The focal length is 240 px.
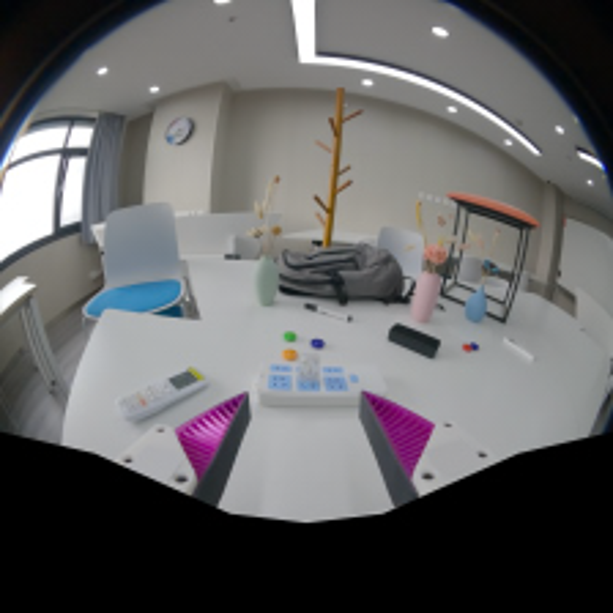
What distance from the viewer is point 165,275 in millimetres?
1017

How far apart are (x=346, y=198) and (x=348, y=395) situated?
267.7cm

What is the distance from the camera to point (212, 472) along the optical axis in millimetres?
75

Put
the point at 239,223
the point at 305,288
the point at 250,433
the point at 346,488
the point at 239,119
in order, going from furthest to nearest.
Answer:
the point at 239,119, the point at 239,223, the point at 305,288, the point at 250,433, the point at 346,488

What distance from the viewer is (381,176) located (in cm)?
247.0

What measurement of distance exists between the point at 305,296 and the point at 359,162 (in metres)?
2.397

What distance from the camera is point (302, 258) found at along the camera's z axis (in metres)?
0.834

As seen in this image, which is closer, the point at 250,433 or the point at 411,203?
the point at 250,433

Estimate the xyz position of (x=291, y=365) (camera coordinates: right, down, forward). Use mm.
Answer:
(-27, 105, 415)

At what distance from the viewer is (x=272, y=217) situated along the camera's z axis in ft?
5.176

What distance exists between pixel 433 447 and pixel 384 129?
3.195m

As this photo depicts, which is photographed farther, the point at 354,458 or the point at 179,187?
the point at 179,187

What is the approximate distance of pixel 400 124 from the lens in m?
2.149

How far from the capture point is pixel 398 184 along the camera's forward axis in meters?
2.497

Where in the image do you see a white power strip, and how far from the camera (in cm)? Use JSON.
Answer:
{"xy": [307, 384], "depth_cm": 37.0}

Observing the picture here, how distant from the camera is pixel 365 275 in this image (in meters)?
0.758

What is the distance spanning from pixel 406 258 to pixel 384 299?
106.8 cm

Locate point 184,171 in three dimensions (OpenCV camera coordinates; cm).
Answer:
(-134.9, -148.6, 207.4)

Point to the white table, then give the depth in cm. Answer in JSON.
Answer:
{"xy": [480, 411], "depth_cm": 33.4}
